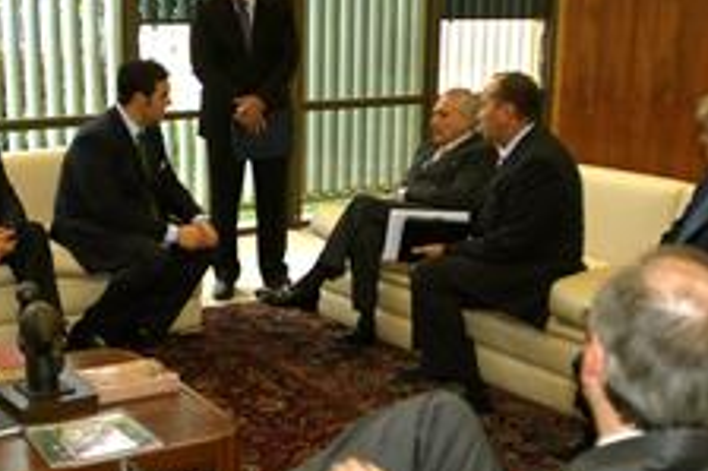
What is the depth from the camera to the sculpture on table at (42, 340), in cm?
251.4
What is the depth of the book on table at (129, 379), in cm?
270.5
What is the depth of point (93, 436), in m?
2.355
